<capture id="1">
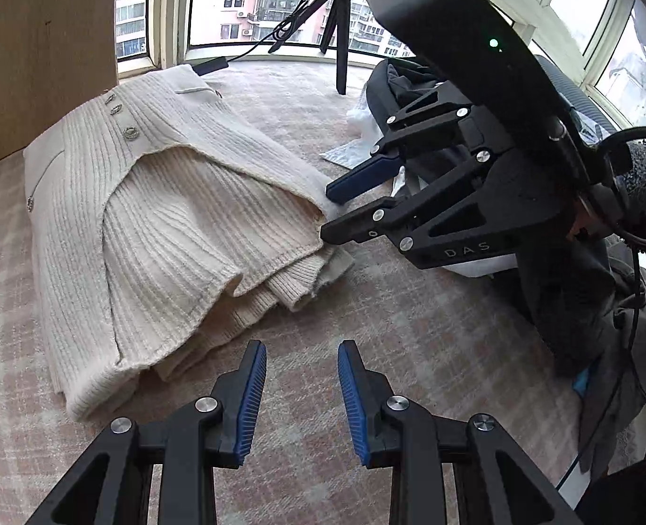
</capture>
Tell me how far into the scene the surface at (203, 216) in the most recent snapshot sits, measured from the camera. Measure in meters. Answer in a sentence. I'd say 0.169 m.
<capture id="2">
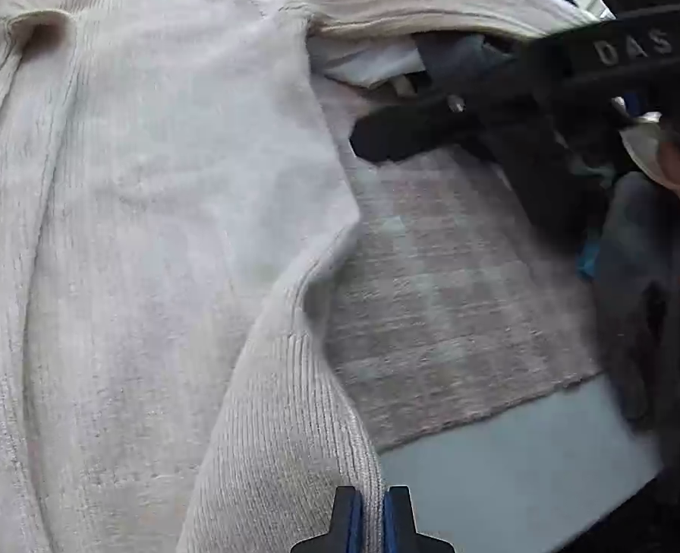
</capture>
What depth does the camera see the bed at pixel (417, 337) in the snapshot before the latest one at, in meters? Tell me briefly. About 0.181 m.
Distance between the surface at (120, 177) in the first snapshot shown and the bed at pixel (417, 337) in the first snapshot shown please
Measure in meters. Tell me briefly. Roughly 0.223 m.
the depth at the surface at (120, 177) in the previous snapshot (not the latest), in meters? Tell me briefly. Approximately 0.149 m.
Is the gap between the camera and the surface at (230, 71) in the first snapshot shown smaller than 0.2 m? Nope
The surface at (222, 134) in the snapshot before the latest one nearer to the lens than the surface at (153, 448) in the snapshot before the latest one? Nope
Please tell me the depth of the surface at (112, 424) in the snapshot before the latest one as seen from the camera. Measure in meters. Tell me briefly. Around 0.057 m.
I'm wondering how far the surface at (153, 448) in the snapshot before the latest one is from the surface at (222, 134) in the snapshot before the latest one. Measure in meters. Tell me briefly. 0.197 m
